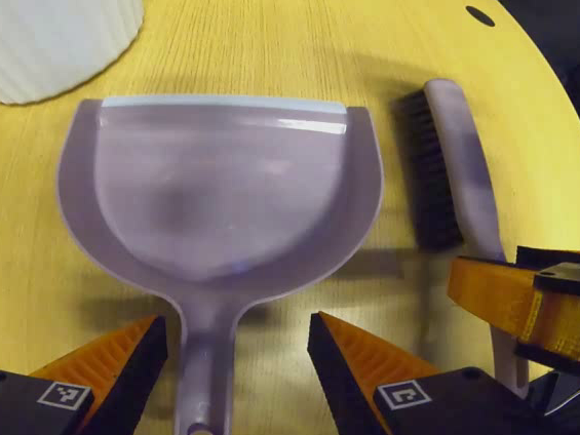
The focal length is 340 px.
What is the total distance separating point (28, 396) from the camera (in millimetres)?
53

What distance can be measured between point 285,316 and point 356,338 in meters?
0.06

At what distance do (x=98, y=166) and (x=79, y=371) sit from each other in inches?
4.42

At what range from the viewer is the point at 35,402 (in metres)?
0.05

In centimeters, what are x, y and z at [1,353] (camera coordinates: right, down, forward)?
(-16.1, 9.4, 11.9)

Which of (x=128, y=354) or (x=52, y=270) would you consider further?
(x=52, y=270)

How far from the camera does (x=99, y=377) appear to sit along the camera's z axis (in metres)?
0.08

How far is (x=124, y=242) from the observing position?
140 mm

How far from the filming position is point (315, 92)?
187 mm

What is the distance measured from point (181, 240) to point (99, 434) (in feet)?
0.34

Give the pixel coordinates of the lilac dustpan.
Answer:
(220, 190)

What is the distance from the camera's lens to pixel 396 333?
0.17 meters

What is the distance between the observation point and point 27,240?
5.34 inches

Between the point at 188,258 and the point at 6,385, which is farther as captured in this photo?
the point at 188,258

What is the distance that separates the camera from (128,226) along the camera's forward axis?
0.14 metres

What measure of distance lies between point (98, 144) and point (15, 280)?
0.10m

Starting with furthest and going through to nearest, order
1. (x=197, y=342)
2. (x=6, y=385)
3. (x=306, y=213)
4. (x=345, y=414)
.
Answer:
(x=306, y=213) > (x=197, y=342) > (x=345, y=414) > (x=6, y=385)

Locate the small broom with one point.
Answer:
(468,164)

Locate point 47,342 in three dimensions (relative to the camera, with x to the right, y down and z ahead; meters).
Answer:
(-0.125, 0.079, 0.128)
